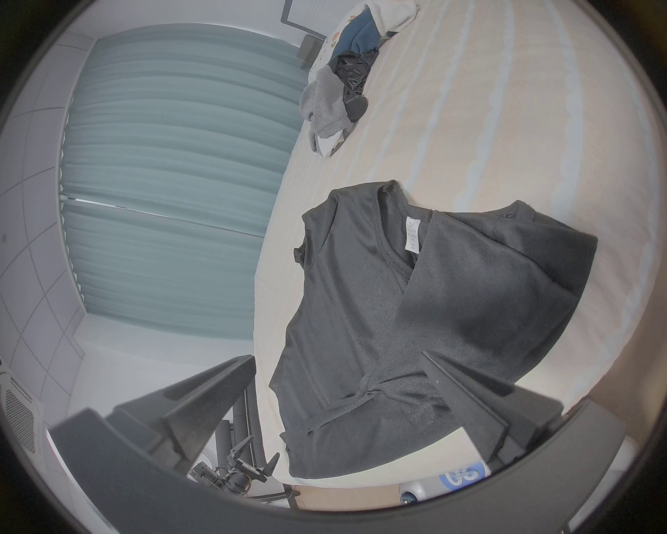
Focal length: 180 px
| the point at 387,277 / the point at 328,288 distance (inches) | 5.1 |
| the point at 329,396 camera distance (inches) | 9.5 |
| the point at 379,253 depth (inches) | 7.9 |
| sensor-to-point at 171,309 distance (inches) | 66.5 |
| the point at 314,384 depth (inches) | 11.4 |
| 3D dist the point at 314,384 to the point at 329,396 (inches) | 2.2 |
